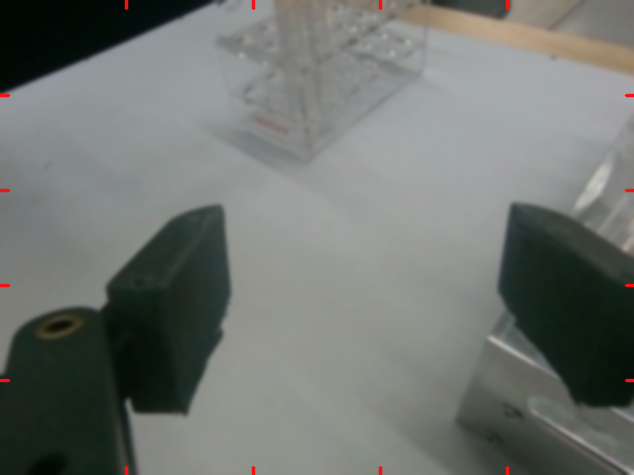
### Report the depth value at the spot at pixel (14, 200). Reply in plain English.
About 0.318 m from the camera.

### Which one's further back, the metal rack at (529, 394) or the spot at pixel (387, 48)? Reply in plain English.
I'd go with the spot at pixel (387, 48).

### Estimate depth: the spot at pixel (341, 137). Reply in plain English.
Somewhere near 0.332 m.

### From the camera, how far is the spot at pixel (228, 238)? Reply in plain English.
The spot at pixel (228, 238) sits about 0.273 m away.

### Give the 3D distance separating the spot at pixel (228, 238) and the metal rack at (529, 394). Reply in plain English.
Somewhere around 0.191 m.

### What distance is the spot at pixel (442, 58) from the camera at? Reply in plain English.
It's roughly 0.401 m from the lens.

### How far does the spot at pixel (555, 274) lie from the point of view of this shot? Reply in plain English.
Depth: 0.080 m.

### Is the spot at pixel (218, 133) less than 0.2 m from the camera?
No

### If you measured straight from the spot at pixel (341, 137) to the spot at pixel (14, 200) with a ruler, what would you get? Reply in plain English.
approx 0.243 m

